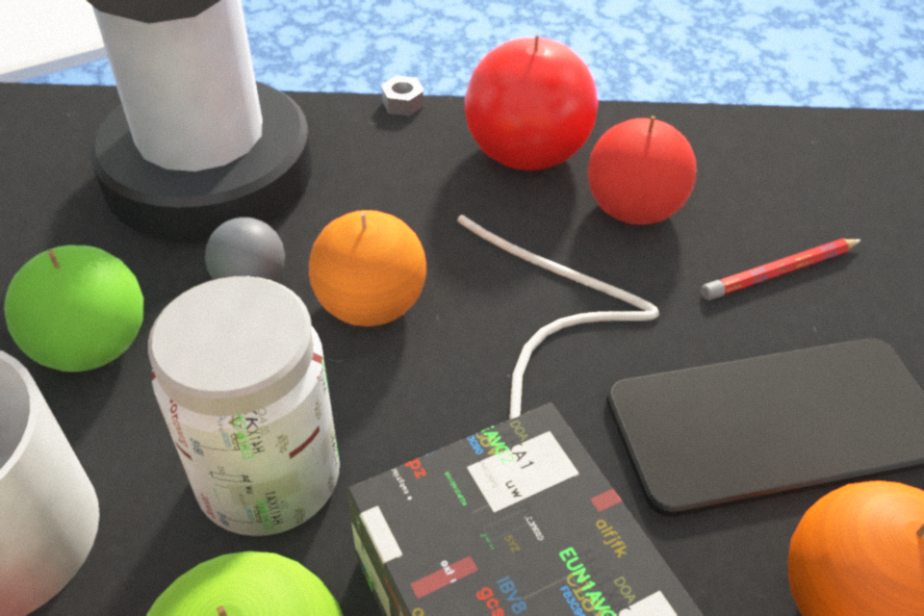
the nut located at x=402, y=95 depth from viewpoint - 0.611m
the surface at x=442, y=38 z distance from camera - 2.169m
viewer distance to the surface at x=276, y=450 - 0.353m
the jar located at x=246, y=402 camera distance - 0.329m
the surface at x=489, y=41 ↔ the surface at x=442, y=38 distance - 0.116m
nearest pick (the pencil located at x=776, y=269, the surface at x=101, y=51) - The pencil located at x=776, y=269
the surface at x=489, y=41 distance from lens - 2.162m
